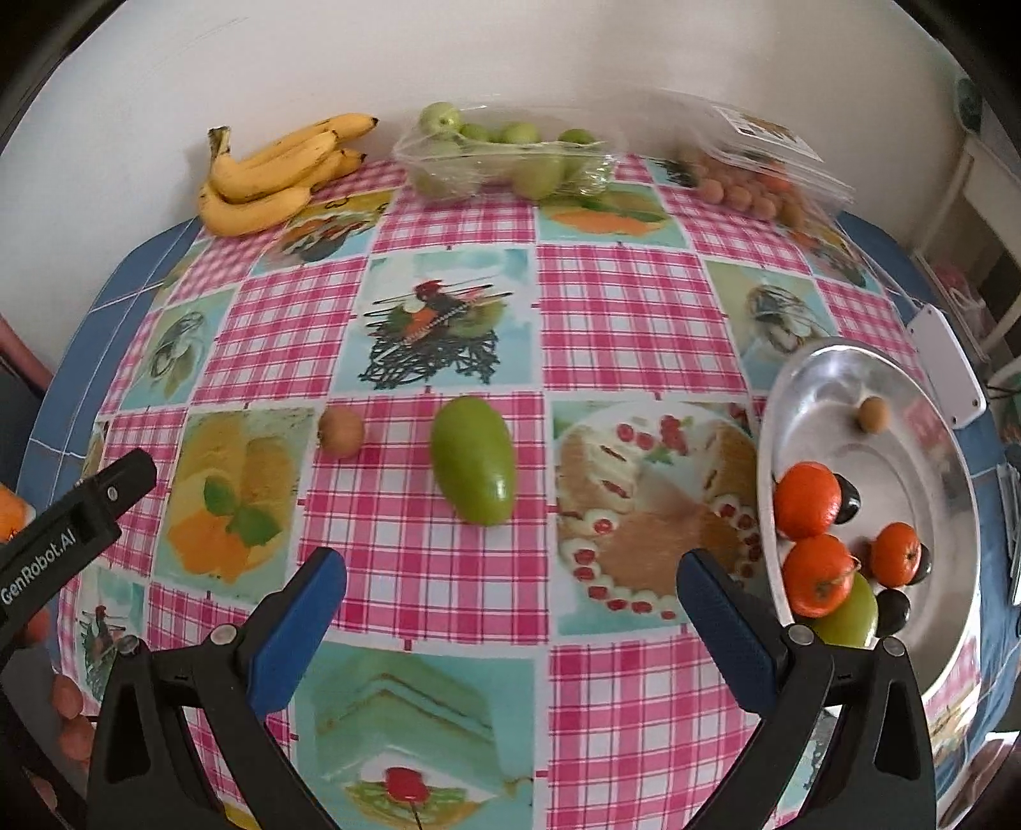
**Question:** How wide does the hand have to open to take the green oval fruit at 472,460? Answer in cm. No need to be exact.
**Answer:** Maybe 3 cm.

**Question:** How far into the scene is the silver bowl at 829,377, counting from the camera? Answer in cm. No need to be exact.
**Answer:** Depth: 18 cm.

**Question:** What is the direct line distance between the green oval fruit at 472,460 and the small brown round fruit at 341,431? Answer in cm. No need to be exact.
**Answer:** I'd say 7 cm.

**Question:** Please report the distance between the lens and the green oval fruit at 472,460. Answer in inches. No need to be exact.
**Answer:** Approximately 6 in.

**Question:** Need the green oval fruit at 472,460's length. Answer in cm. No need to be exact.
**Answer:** It's about 5 cm long.

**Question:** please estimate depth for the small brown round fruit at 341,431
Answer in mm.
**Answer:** 170 mm or so.

